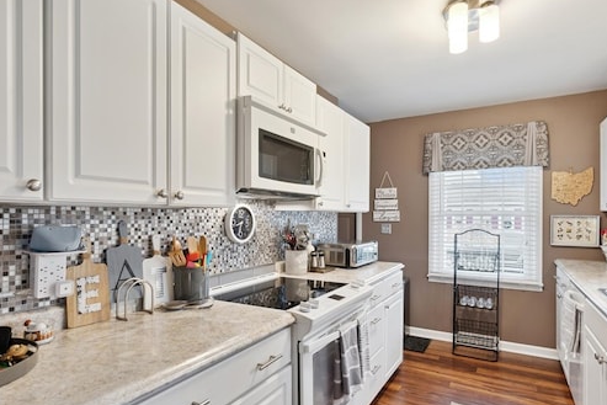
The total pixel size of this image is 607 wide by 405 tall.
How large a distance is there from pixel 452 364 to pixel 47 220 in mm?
3181

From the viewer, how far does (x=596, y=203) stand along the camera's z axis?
3.07 m

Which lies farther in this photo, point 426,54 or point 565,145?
point 565,145

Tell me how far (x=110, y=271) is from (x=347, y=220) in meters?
2.90

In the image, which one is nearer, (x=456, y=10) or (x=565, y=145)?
(x=456, y=10)

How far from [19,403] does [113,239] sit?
80 cm

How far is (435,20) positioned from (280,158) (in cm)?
120

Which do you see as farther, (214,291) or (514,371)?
(514,371)

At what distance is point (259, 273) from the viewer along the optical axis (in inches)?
92.0

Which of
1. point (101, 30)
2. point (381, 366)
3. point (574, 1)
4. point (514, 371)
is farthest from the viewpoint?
point (514, 371)

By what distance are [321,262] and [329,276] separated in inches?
12.0

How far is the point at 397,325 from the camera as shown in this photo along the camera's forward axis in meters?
2.83

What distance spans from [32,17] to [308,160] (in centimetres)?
140

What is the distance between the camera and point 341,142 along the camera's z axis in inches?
110

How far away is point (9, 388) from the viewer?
0.83 metres

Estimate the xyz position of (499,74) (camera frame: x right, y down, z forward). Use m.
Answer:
(1.54, -1.00, 2.80)

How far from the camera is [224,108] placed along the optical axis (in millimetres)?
1616

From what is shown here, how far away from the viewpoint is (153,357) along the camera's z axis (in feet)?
3.31

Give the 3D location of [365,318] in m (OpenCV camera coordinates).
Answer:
(0.36, 0.68, 2.02)

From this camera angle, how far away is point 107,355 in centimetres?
103

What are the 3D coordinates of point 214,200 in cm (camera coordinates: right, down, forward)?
(-39, -1, 156)

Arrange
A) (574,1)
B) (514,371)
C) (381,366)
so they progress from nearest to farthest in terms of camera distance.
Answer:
(574,1)
(381,366)
(514,371)

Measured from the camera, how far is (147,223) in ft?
5.33
